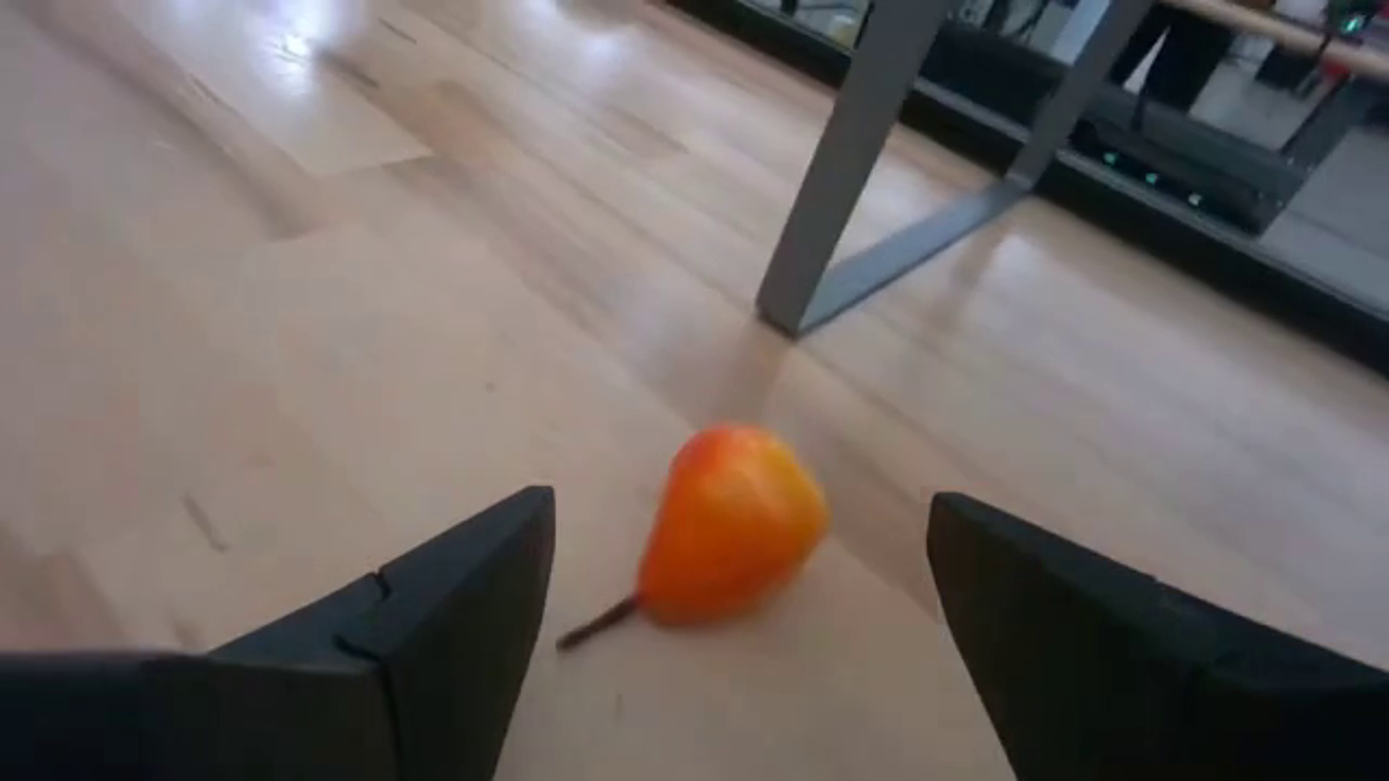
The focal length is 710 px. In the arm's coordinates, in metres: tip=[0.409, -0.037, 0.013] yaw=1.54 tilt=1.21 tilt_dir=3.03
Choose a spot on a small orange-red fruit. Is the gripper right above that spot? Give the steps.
Small orange-red fruit: at (734, 521)
Where the gripper would land: (741, 553)
Gap right in the image ≈ -0.001 m
Gap up in the image ≈ 0.003 m
Image right, in the arm's axes = (cos(yaw), sin(yaw)) = (cos(1.54), sin(1.54)) = (0.031, 1.000)
Image up, in the arm's axes = (-sin(yaw), cos(yaw)) = (-1.000, 0.031)
Move = gap right × image right + gap up × image up = -0.001 × (0.031, 1.000) + 0.003 × (-1.000, 0.031) = (-0.003, -0.001) m
Goal = tip + move = (0.409, -0.037) + (-0.003, -0.001) = (0.406, -0.038) m
Distance to move = √((-0.003)² + (-0.001)²) = 0.003 m
Lined up (within 0.02 m)? 0.003 < 0.02, so yes
